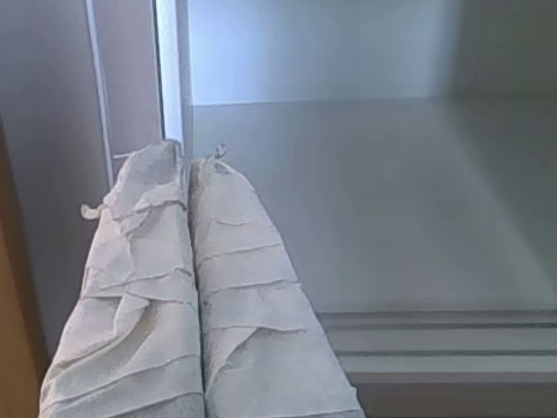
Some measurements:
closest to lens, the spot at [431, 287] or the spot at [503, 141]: spot at [431, 287]
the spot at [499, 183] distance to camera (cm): 111
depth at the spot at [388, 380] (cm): 88
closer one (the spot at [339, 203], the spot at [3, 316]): spot at [3, 316]
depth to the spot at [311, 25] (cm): 118
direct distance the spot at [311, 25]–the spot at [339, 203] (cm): 28
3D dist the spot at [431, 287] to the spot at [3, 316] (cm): 55
